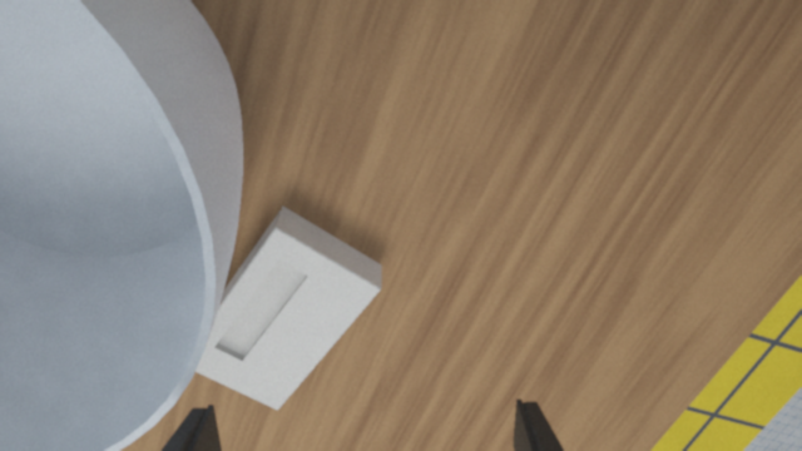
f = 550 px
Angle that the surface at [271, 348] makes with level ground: 0°
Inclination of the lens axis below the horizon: 62°
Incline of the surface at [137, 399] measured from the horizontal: 86°
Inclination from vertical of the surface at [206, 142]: 4°
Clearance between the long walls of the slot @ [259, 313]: 13 millimeters
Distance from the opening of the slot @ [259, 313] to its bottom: 3 millimeters
